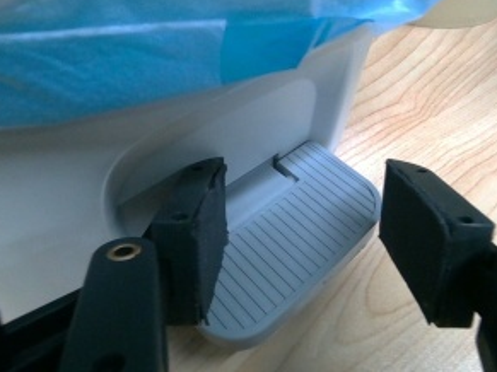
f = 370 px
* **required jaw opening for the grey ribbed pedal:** 2.4 cm
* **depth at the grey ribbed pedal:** 9.5 cm
